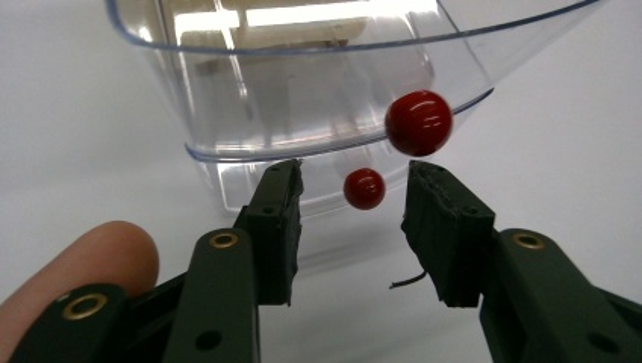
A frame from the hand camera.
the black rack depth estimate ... not in this picture
